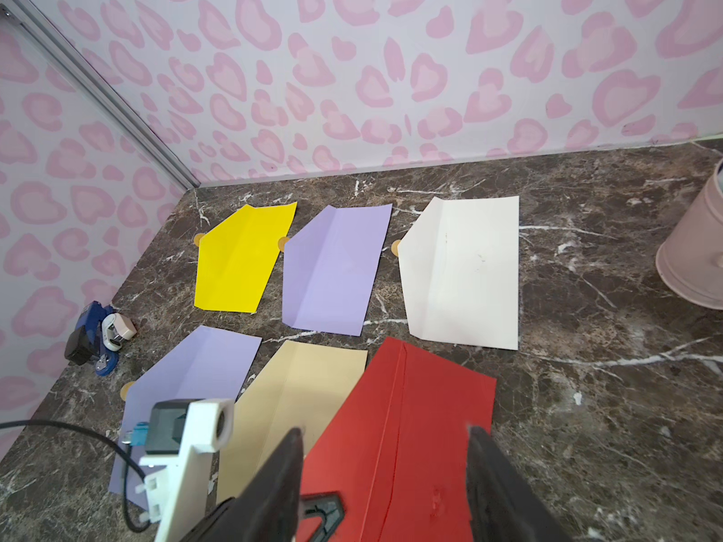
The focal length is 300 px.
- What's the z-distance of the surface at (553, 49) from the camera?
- Approximately 38.3 cm
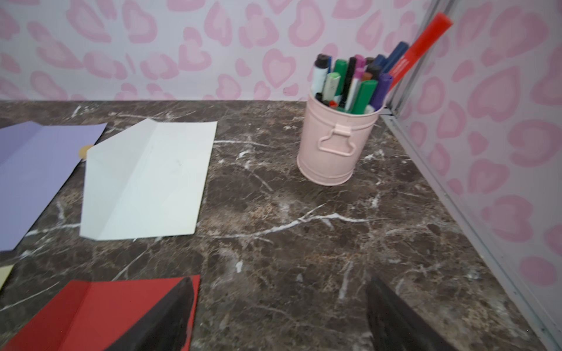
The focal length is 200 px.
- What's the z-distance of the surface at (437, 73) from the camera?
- Approximately 39.7 cm
